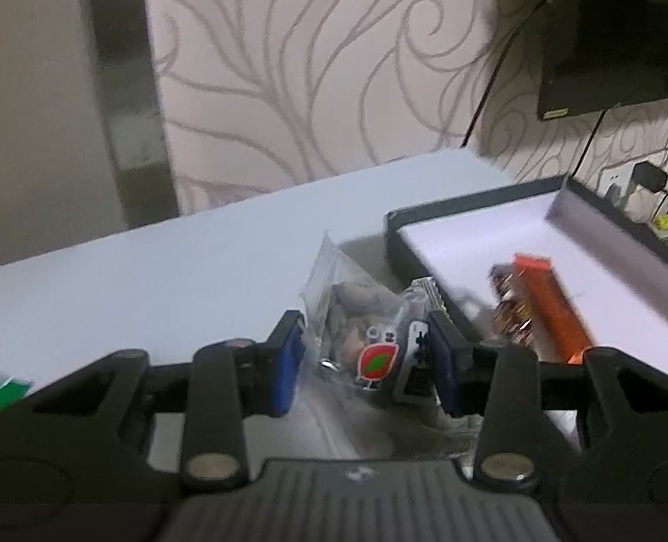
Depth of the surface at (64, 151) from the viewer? 413 mm
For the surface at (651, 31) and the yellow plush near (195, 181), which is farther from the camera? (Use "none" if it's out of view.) none
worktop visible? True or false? true
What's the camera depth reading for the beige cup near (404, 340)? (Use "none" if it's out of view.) none
